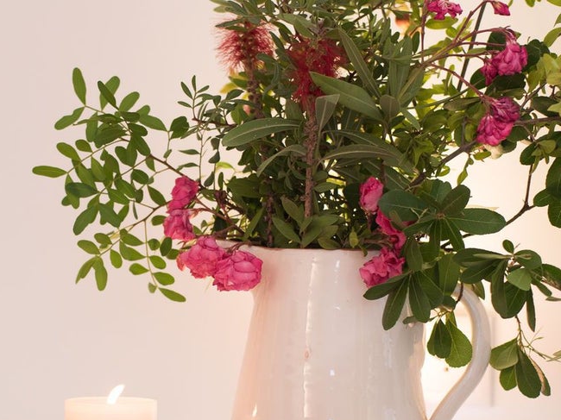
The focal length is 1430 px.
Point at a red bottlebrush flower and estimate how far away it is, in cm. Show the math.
Pixel: (312, 63)
Opposite edges: (300, 103), (323, 39)
Size in pixels = √((323 - 300)² + (103 - 39)²) = 68 px
Physical size ≈ 5.5 cm
Distance = focal length · physical size / size in pixels = 1430 · 5.5 / 68 = 115.7 cm
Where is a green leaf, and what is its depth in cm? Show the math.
Pixel: (256, 130)
Opposite edges: (223, 141), (295, 122)
Size in pixels = √((295 - 223)² + (141 - 122)²) = 74 px
Physical size ≈ 5.9 cm
Distance = focal length · physical size / size in pixels = 1430 · 5.9 / 74 = 114.0 cm
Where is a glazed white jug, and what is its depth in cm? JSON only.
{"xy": [335, 398], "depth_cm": 118.5}
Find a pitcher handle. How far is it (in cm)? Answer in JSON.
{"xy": [463, 380], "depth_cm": 120.6}
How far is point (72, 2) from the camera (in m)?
1.546
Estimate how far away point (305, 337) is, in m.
1.199
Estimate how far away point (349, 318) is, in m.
1.192
